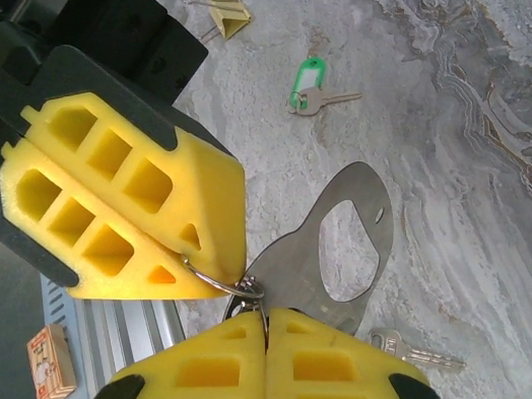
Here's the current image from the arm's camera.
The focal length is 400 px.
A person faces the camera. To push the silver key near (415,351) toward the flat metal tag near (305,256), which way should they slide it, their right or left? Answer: right
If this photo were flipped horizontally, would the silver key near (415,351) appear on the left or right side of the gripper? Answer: left
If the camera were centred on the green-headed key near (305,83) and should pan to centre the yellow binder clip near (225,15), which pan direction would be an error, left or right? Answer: right
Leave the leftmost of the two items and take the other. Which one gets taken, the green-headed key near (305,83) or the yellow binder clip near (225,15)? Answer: the green-headed key
